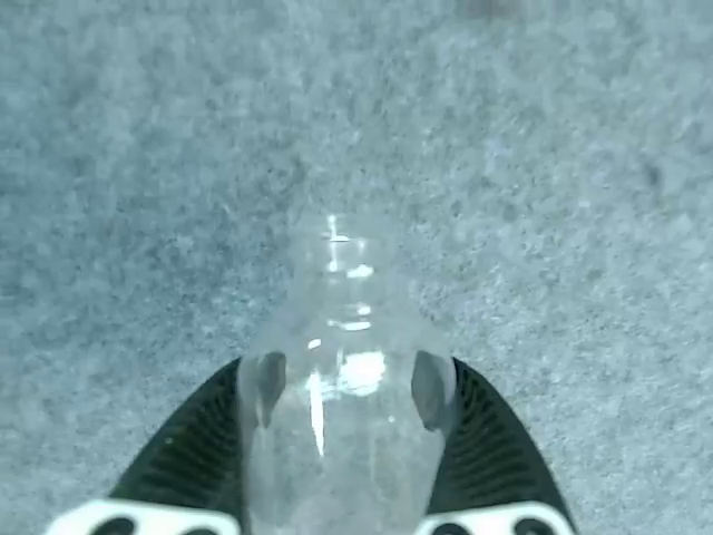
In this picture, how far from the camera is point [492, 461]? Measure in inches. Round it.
3
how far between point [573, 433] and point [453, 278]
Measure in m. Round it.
0.08
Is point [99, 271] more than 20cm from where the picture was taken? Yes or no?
no
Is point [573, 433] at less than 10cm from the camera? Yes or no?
no
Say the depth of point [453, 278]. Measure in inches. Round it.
6
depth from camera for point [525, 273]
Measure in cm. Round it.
17
